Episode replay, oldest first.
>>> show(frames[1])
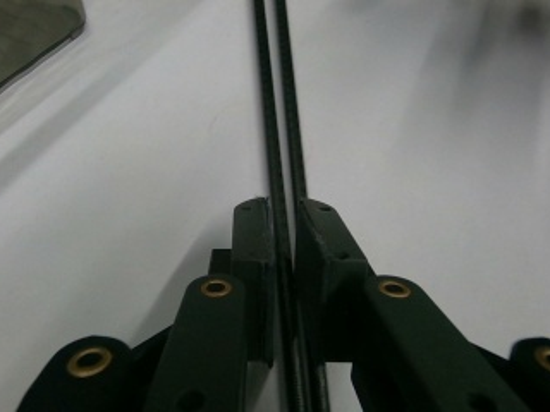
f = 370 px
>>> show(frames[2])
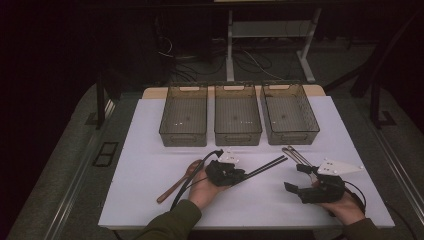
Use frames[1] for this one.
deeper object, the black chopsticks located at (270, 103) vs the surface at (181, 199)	black chopsticks located at (270, 103)
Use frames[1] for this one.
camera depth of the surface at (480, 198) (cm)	14.5
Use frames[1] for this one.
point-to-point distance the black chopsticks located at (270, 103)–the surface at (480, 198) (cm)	8.8
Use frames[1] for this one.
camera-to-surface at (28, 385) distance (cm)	8.6
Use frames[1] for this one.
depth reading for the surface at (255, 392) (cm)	8.1
